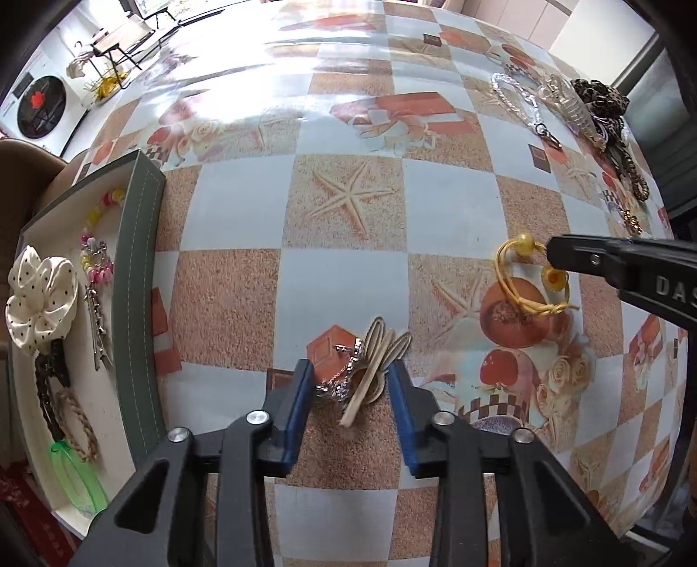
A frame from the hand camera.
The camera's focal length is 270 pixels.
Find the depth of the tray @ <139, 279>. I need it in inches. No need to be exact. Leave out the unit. 5
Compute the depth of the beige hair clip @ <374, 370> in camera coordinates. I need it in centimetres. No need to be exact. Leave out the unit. 14
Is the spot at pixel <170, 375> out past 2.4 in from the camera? Yes.
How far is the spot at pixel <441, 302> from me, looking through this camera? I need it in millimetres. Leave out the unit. 152
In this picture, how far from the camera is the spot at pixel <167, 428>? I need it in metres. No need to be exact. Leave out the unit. 0.12
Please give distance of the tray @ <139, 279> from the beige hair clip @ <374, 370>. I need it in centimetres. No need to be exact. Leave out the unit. 15
